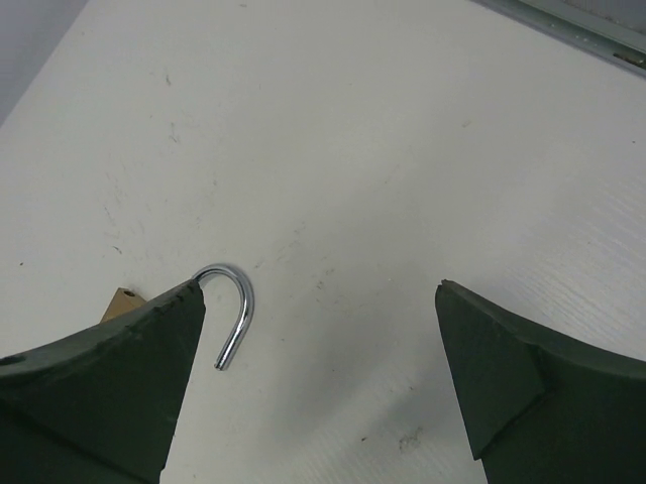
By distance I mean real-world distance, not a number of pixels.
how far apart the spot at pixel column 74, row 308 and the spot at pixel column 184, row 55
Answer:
23.4 centimetres
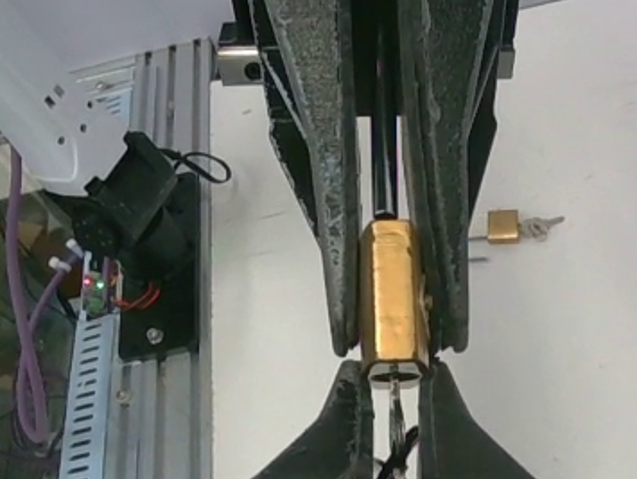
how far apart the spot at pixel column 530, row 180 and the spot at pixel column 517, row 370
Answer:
18.7 centimetres
